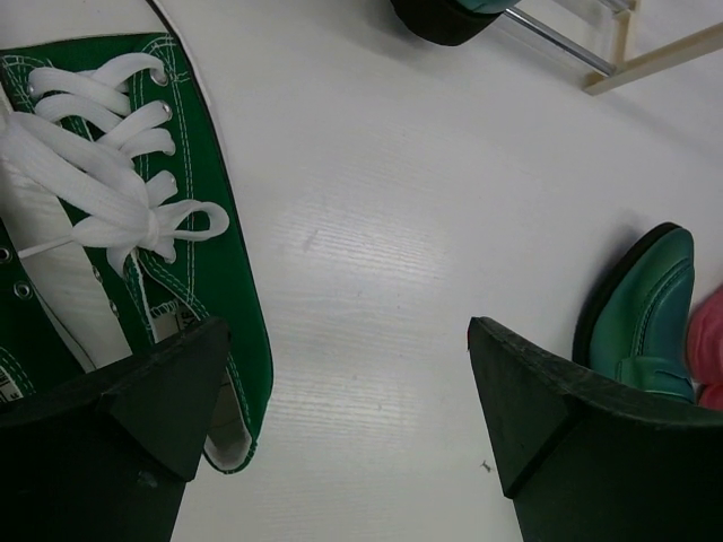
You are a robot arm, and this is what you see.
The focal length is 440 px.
* **nearer to lens (point x=50, y=516 / point x=331, y=29):** point x=50, y=516
* **lens-to-point x=696, y=19 distance:** 45.5 cm
* **point x=337, y=22 z distance from camera:** 28.7 cm
* **point-to-point distance point x=696, y=19–point x=331, y=29:** 41.7 cm
* **point x=609, y=67 to point x=124, y=50 depth separation:** 16.1 cm
* **direct distance point x=609, y=67–point x=124, y=50:** 35.6 cm
* **point x=351, y=121 depth value:** 29.4 cm
